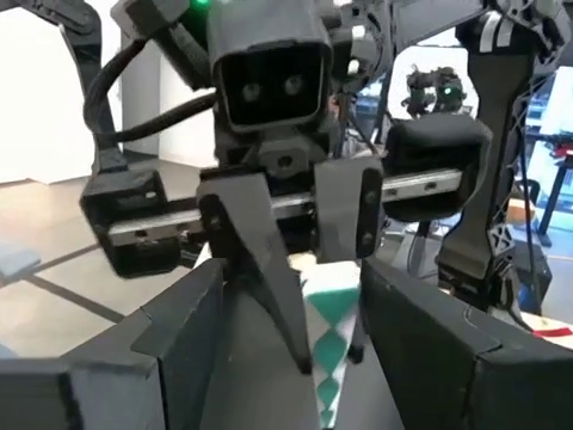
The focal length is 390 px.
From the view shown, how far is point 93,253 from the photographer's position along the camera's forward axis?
251.5 centimetres

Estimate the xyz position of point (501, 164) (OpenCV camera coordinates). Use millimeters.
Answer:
(238, -57, 442)

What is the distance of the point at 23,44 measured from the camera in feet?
11.03

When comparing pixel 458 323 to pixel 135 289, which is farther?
pixel 135 289

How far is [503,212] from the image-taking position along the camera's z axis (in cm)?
47.3

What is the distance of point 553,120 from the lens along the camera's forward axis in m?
3.57

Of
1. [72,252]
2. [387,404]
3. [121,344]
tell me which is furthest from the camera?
[72,252]

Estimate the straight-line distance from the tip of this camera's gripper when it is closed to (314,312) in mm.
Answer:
13

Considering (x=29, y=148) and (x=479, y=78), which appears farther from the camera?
(x=29, y=148)

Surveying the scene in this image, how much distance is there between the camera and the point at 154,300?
0.249 feet

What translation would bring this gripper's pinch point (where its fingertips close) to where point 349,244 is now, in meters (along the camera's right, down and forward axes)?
(0.022, -0.005, 0.053)

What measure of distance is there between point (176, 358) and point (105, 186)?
13.2 centimetres

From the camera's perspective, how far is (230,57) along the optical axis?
0.500 ft

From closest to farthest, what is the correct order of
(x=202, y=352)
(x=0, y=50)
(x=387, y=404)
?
(x=202, y=352) < (x=387, y=404) < (x=0, y=50)

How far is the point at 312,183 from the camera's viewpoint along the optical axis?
18.6cm

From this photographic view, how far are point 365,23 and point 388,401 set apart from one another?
37.8 cm

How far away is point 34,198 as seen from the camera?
337.6 cm

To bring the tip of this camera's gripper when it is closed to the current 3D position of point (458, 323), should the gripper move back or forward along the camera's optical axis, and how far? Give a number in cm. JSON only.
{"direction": "back", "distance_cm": 3.9}

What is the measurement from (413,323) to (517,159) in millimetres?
444

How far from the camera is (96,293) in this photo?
6.887ft

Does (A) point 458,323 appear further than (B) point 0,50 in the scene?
No

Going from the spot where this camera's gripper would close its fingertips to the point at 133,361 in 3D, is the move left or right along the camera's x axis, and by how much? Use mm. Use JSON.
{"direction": "left", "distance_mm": 26}

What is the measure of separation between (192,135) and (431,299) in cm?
500.5

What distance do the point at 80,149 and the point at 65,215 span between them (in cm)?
106.1

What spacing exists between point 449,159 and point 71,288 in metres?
2.35

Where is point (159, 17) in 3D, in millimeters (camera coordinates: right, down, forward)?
(-64, -100, 191)

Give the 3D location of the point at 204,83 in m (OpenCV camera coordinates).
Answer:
(-0.046, -0.074, 0.214)
